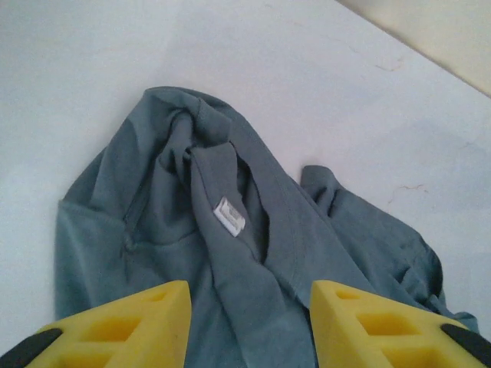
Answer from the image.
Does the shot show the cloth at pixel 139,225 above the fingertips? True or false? True.
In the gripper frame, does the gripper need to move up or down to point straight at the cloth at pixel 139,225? Move the gripper down.
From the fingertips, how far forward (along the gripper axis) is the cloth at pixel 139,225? Something like 0.108 m.
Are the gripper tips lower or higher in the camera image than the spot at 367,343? In the camera image, the gripper tips appear higher than the spot at 367,343.
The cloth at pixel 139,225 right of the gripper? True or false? false
